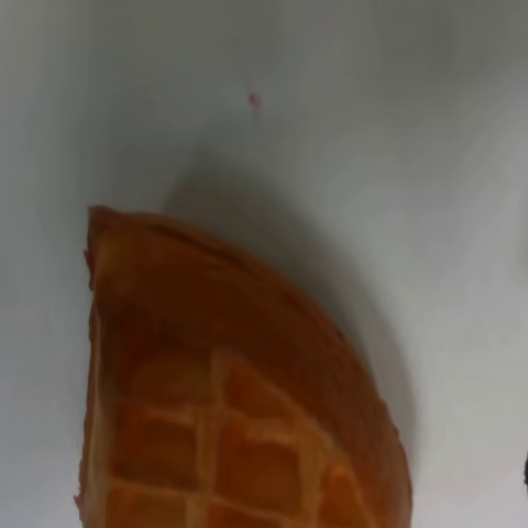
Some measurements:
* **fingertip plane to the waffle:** 0.9 cm
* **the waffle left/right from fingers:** 0.4 cm left
